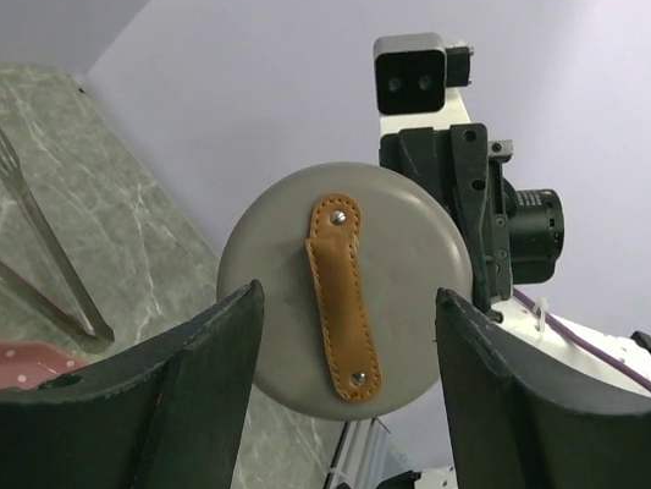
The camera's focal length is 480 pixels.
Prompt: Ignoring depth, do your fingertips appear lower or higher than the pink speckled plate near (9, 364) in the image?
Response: higher

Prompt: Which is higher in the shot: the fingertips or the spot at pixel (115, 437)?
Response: the fingertips

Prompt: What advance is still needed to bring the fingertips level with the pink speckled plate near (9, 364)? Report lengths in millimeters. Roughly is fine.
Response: 89 millimetres

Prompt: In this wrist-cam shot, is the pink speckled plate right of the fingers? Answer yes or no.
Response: no

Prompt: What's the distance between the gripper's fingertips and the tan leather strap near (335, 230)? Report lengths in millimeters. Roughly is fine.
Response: 36 millimetres

